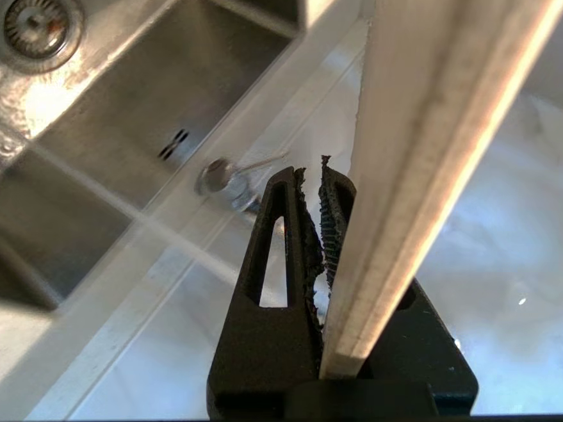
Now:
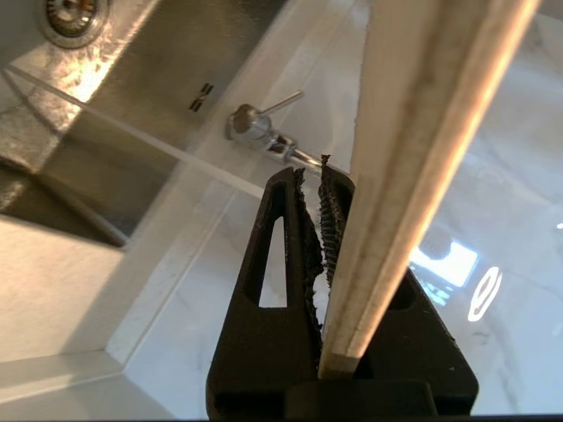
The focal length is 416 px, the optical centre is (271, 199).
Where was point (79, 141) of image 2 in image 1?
[25, 176]
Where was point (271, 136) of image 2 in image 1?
[248, 196]
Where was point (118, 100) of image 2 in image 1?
[78, 136]
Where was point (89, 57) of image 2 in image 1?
[51, 85]
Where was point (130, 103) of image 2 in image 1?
[91, 141]
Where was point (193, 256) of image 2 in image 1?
[141, 325]
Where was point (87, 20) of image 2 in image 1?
[53, 44]
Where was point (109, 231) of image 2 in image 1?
[40, 290]
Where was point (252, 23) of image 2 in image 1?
[240, 71]
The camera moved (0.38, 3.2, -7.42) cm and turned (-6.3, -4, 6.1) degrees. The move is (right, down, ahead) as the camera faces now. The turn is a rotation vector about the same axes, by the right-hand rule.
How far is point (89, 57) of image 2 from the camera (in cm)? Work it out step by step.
In image 1: (51, 85)
Lens distortion: small
Without the rotation = (51, 85) rotated by (6.3, 4, -6.1) degrees = (67, 62)
Disparity in x = 67 − 89 = -22 px
Pixels from centre = 67 − 271 = -204 px
Depth = (focal length × move right − pixels from centre × move ahead) / disparity = (416 × 0.38 − (-204) × (-7.42)) / (-22) = (158.08 − 1513.68) / (-22) = -1355.6 / (-22) = 61.6 cm
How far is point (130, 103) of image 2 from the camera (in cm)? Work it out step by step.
In image 1: (91, 141)
Lens distortion: small
Without the rotation = (91, 141) rotated by (6.3, 4, -6.1) degrees = (114, 114)
Disparity in x = 114 − 130 = -16 px
Pixels from centre = 114 − 271 = -157 px
Depth = (focal length × move right − pixels from centre × move ahead) / disparity = (416 × 0.38 − (-157) × (-7.42)) / (-16) = (158.08 − 1164.94) / (-16) = -1006.86 / (-16) = 62.9 cm
